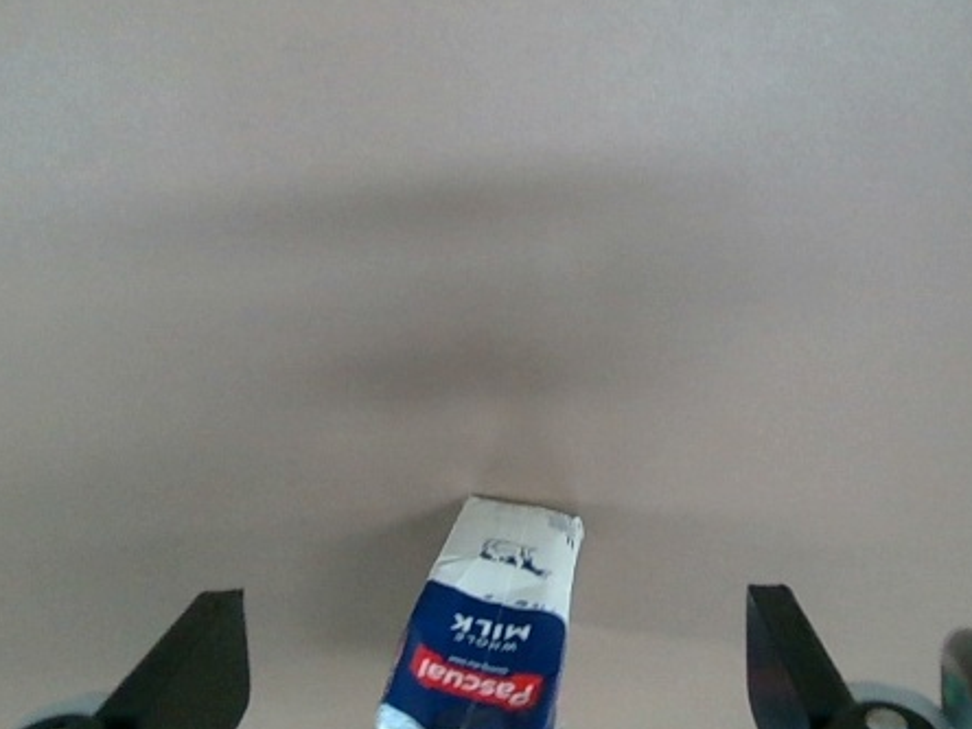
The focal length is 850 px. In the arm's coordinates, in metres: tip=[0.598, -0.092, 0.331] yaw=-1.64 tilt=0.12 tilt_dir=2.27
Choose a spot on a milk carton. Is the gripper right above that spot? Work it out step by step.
Milk carton: at (467, 716)
Spot straight below the gripper: (578, 282)
Error right in the image ≈ -0.033 m
Error up in the image ≈ -0.132 m
Image right, in the arm's axes = (cos(yaw), sin(yaw)) = (cos(-1.64), sin(-1.64)) = (-0.069, -0.998)
Image up, in the arm's axes = (-sin(yaw), cos(yaw)) = (0.998, -0.069)
Move = error right · image right + error up · image up = -0.033 · (-0.069, -0.998) + (-0.132) · (0.998, -0.069) = (-0.129, 0.042) m
Goal = tip + move = (0.598, -0.092) + (-0.129, 0.042) = (0.469, -0.050) m
Distance to move = √((-0.129)² + 0.042²) = 0.136 m
Lined up (within 0.02 m)? 0.136 ≥ 0.02, so no
